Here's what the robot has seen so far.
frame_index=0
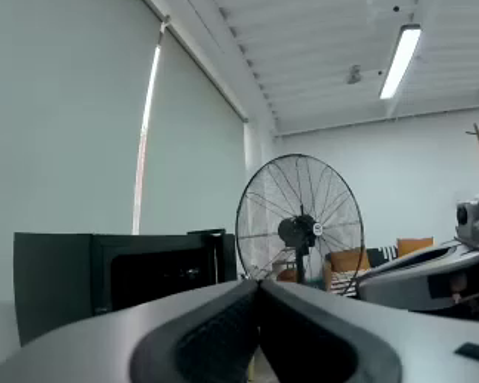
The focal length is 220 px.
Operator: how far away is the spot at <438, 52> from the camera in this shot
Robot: 1.84 meters
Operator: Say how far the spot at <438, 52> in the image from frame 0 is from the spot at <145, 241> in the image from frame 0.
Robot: 3.49 meters
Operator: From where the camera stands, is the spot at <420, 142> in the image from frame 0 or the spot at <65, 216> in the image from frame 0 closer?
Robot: the spot at <65, 216> in the image from frame 0
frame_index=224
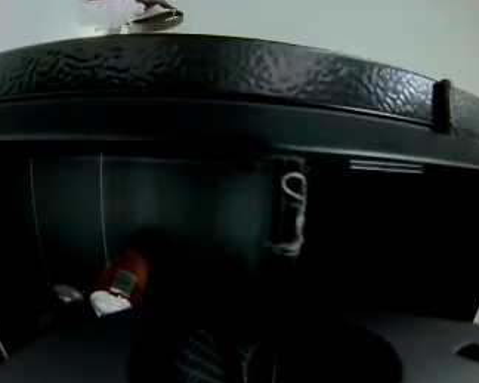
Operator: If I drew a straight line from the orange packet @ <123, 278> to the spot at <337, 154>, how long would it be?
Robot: 0.32 meters
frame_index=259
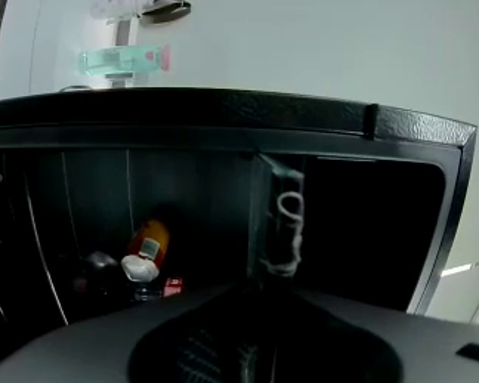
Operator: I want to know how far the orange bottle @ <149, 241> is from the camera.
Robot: 0.37 meters
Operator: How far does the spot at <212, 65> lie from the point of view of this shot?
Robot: 0.66 meters
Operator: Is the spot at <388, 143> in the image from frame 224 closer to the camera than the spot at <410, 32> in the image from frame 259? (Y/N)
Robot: Y
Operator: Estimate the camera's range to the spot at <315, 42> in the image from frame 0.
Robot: 2.03 meters
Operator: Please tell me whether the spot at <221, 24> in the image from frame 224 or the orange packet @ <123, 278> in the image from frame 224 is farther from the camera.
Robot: the spot at <221, 24> in the image from frame 224
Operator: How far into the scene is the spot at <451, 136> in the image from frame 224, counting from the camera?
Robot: 0.07 meters
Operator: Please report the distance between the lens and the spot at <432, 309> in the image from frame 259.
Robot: 0.99 meters
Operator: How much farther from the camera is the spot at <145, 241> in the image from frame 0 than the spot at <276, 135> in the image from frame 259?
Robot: 0.28 meters
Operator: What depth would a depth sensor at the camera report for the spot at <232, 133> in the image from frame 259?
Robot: 0.12 meters
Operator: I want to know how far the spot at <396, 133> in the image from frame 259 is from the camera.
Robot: 0.12 meters
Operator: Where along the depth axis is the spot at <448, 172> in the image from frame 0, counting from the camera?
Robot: 2.75 meters
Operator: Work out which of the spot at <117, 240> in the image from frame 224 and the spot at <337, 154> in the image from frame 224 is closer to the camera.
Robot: the spot at <337, 154> in the image from frame 224
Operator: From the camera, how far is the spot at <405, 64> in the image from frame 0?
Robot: 1.77 meters
